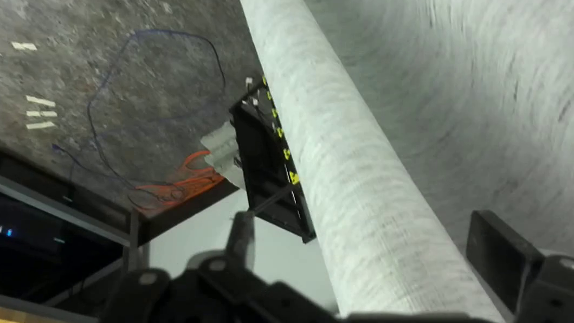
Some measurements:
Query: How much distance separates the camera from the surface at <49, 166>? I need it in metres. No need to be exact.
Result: 1.99 m
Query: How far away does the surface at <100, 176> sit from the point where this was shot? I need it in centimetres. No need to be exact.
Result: 210 cm
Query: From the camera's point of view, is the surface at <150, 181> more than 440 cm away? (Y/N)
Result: N
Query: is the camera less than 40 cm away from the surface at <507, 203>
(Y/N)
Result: Y
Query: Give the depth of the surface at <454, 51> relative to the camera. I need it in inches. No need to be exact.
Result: 11 in
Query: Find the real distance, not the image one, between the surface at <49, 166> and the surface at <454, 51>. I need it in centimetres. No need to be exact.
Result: 215 cm
